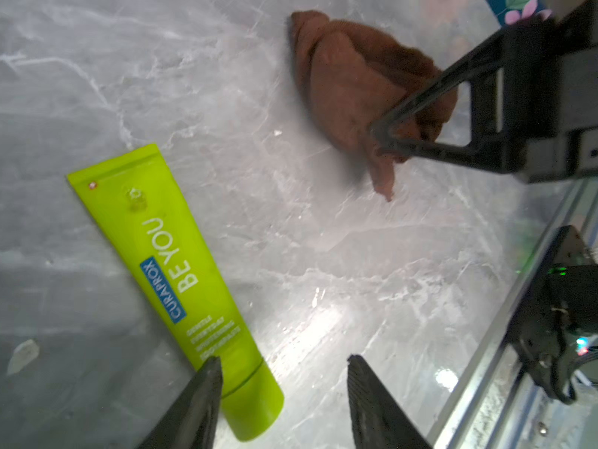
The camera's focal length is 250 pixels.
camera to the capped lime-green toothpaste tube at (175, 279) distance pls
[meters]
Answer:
Around 0.119 meters.
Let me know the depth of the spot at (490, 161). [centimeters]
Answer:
Around 13.0 centimeters.
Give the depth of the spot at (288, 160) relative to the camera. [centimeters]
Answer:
Around 18.4 centimeters.
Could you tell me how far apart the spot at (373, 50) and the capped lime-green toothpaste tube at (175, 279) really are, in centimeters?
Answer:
Around 20.7 centimeters.
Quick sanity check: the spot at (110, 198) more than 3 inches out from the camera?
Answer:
Yep.
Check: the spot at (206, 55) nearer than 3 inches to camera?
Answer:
Nope.
